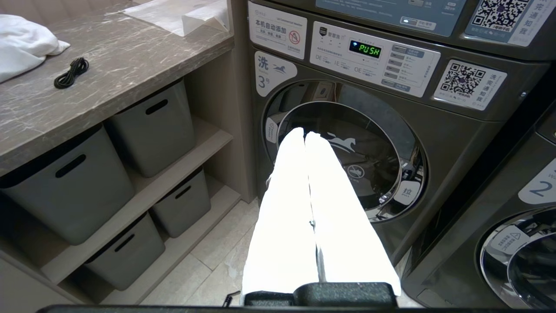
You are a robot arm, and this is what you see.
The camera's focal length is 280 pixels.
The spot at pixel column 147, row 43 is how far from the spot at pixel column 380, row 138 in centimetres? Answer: 69.2 centimeters
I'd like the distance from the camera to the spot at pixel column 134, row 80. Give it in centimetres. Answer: 65.9 centimeters
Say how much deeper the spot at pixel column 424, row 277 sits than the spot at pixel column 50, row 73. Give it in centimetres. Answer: 33.5 centimeters
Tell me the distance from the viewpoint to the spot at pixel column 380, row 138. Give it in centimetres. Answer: 76.4 centimeters
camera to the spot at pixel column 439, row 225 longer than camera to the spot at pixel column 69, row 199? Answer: yes
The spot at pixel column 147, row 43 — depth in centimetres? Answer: 79.1 centimeters
